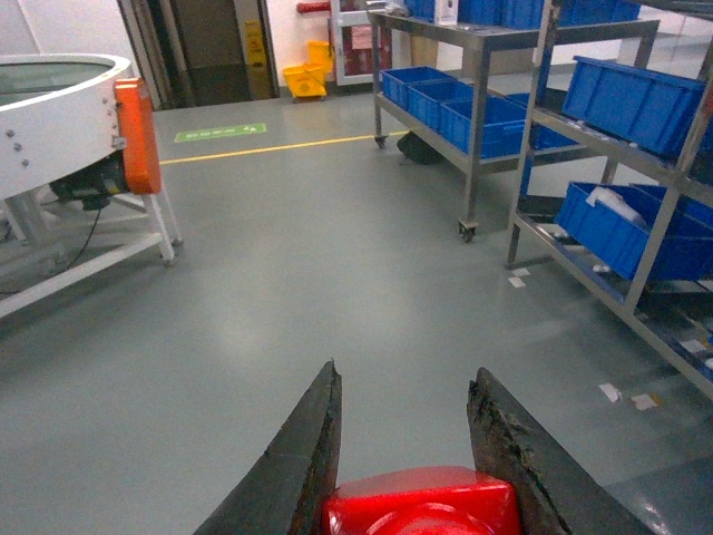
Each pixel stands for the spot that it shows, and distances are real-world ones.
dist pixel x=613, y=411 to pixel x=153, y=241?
Approximately 1.91 m

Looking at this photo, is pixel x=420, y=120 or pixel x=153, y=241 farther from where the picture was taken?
Pixel x=420, y=120

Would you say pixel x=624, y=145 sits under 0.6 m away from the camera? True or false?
False

